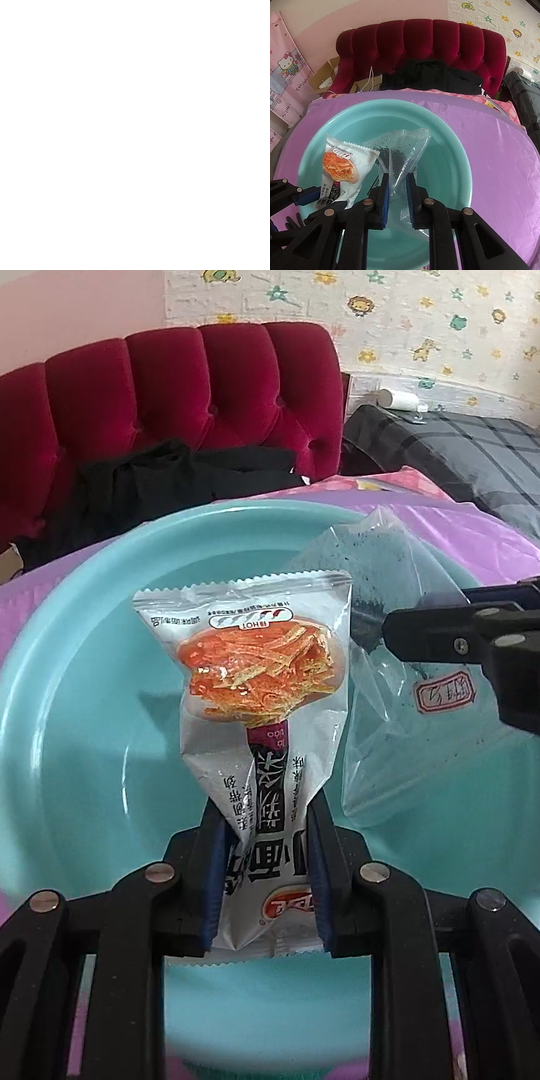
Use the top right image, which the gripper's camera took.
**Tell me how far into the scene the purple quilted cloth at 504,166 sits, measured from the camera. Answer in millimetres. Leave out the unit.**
210

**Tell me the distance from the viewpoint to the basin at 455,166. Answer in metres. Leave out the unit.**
0.157

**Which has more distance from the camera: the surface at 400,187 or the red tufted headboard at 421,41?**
red tufted headboard at 421,41

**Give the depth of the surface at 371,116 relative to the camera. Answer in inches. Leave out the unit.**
8.9

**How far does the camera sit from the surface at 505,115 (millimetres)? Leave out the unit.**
290

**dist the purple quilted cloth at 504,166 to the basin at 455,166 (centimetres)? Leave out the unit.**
16.4

